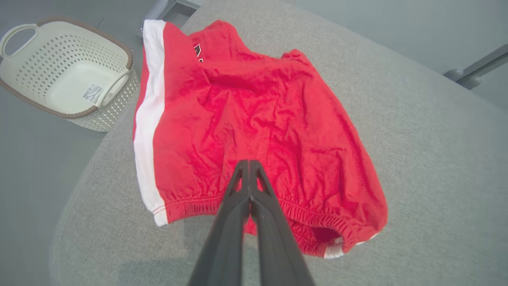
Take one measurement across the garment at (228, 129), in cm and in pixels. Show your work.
Real size: about 24.9 cm
Edge pixels: (136, 112), (368, 157)
Size in the image = sqrt((368 - 136)^2 + (157 - 112)^2) = 236 px
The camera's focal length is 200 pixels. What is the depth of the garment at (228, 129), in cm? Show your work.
Distance from the camera = focal length * real size / size in the image = 200 * 24.9 / 236 = 21.1 cm
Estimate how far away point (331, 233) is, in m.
0.166
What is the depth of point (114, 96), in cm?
45.7
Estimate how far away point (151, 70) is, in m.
0.218
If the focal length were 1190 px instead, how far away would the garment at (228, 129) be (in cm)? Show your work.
Distance from the camera = focal length * real size / size in the image = 1190 * 24.9 / 236 = 125.6 cm
